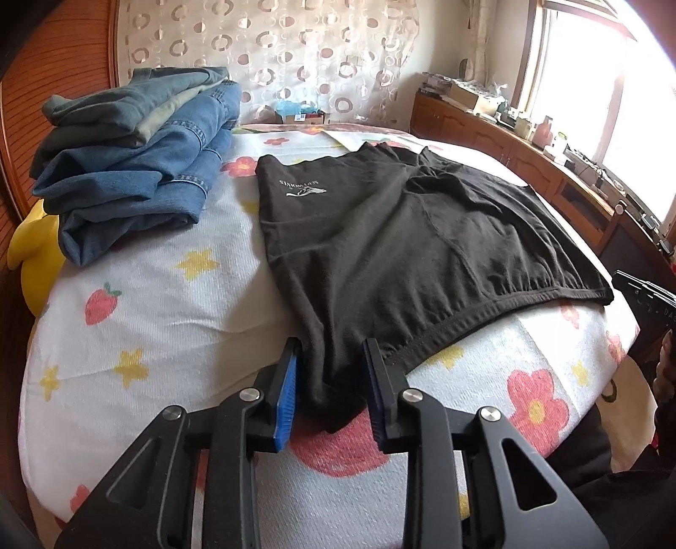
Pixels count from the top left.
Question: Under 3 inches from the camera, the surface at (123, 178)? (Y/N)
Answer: N

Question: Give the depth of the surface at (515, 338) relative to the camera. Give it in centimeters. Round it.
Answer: About 14 centimeters.

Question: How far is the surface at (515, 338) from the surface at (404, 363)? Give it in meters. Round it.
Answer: They're about 0.09 meters apart.

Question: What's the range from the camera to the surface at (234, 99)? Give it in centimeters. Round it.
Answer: That's 25 centimeters.

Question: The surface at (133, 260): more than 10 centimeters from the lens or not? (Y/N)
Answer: Y

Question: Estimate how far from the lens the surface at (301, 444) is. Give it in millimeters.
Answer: Roughly 97 millimeters from the viewpoint.

